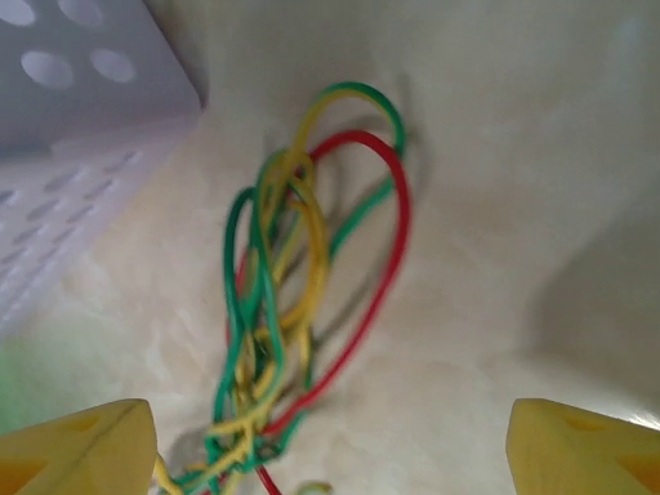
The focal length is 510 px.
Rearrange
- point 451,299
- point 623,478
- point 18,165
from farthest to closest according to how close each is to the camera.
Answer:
1. point 451,299
2. point 18,165
3. point 623,478

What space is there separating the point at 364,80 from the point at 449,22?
2.1 centimetres

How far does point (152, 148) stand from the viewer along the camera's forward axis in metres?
0.129

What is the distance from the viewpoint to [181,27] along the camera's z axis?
0.414 ft

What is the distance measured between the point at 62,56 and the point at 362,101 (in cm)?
6.2

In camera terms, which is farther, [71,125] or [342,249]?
[342,249]

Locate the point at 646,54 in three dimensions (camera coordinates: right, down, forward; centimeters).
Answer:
(4.8, -2.9, 7.5)

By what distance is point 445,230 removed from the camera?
0.344 feet

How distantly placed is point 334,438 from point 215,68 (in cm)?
10.7

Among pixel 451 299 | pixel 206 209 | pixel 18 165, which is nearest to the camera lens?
pixel 18 165

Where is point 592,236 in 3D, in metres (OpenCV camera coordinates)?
(0.046, -0.002, 0.089)

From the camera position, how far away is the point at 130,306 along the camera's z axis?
190 millimetres

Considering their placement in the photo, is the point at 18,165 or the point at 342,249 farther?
the point at 342,249

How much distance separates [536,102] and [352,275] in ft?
0.188

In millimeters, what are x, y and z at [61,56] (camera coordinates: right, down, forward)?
(-55, -39, 101)

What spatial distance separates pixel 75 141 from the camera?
0.099 m

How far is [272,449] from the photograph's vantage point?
0.157m

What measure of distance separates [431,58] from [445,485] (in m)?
0.103

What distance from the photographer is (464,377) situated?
0.115m

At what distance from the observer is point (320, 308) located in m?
0.133

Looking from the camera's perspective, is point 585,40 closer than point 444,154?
Yes

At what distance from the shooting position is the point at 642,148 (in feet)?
0.262

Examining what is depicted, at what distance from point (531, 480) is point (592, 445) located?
0.68 inches
